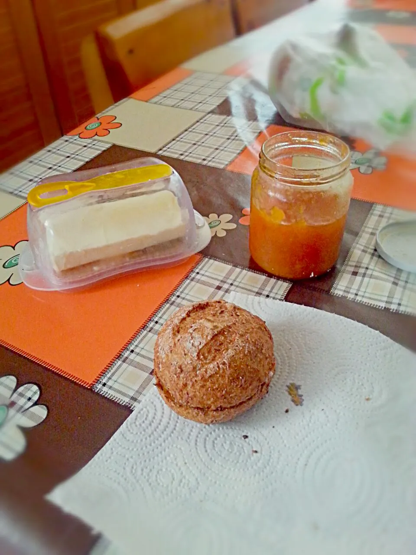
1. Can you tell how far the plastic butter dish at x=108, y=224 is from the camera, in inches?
24.2 inches
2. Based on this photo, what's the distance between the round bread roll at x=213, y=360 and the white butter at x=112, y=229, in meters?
0.177 meters
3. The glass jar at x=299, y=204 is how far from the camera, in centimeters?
58.9 centimeters
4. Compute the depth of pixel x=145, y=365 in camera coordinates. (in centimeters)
55.7 centimeters
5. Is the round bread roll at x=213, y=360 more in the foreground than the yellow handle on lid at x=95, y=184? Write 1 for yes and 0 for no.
1
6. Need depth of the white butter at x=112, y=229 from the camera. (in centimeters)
61.5 centimeters
